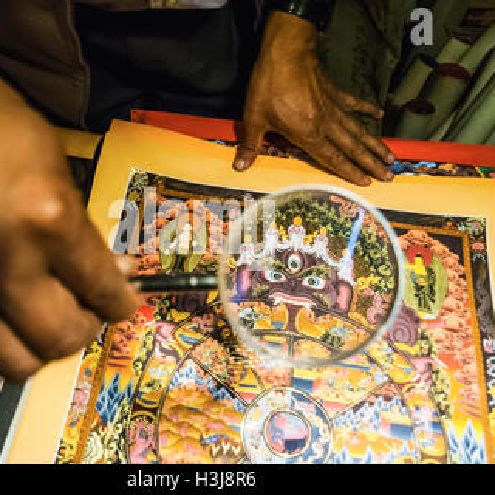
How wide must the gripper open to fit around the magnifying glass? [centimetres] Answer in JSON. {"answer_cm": 10.5}
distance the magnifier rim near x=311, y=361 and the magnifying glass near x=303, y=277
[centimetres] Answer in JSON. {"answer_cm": 4.9}
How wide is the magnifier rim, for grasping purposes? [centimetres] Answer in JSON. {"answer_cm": 10.1}
